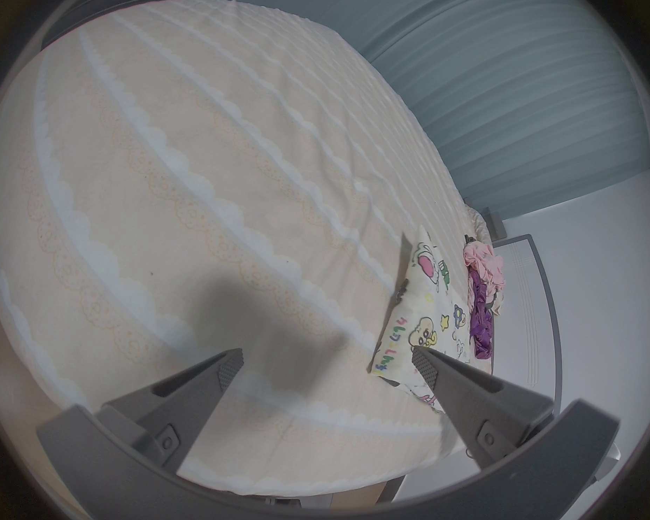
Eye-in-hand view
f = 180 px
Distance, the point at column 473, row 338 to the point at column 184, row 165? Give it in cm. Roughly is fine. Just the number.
82
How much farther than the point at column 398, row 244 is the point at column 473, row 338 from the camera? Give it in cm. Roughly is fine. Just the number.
25
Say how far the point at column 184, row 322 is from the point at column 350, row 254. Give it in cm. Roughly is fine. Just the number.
15
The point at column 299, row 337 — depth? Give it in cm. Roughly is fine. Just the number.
12
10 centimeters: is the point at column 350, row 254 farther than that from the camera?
yes
